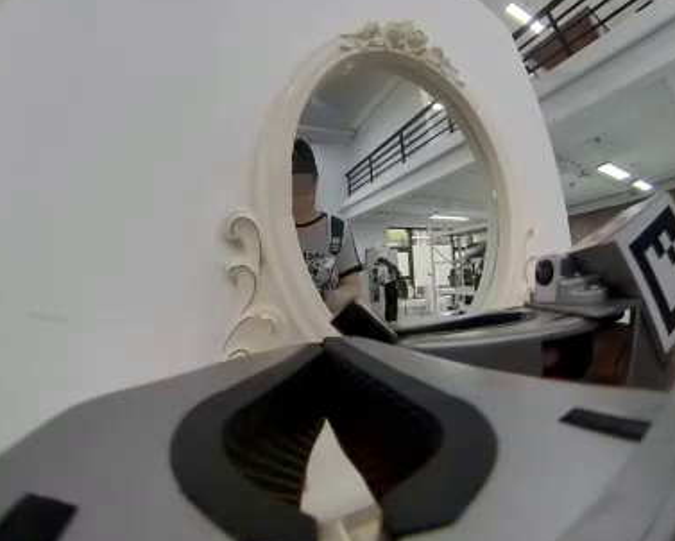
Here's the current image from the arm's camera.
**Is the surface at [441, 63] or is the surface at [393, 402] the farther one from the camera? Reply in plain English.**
That's the surface at [441, 63].

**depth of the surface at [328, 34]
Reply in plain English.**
38.9 centimetres, roughly.

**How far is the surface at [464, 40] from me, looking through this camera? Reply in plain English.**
The camera is 55.5 centimetres from the surface at [464, 40].

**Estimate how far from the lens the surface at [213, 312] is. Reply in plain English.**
Its depth is about 34.6 centimetres.

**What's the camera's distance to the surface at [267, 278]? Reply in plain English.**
I'd estimate 35.1 centimetres.

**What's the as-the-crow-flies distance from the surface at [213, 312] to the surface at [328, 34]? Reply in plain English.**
It comes to 52.6 centimetres.

